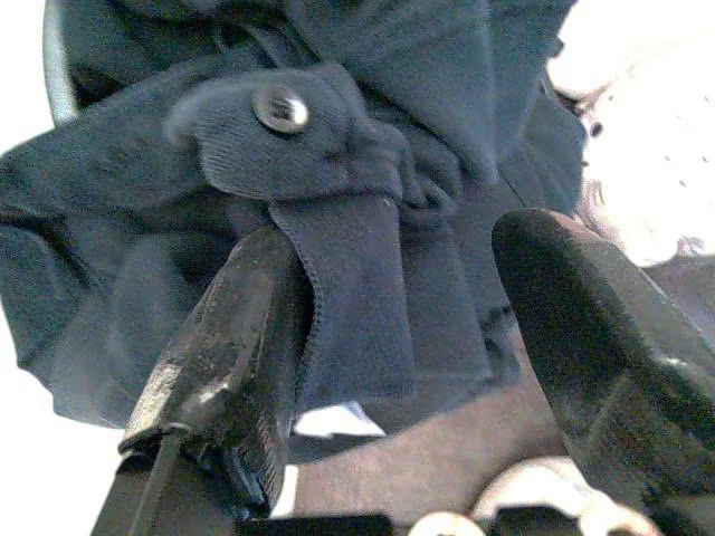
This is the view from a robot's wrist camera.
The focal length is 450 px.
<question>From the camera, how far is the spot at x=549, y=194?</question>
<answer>about 7.3 in</answer>
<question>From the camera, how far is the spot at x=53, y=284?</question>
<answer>about 5.0 in</answer>
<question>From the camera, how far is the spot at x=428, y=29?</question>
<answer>about 4.1 in</answer>
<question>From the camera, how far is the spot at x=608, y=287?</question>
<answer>about 2.5 in</answer>
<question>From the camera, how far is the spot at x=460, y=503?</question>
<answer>about 22.8 in</answer>
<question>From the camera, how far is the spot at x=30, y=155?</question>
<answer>about 4.1 in</answer>
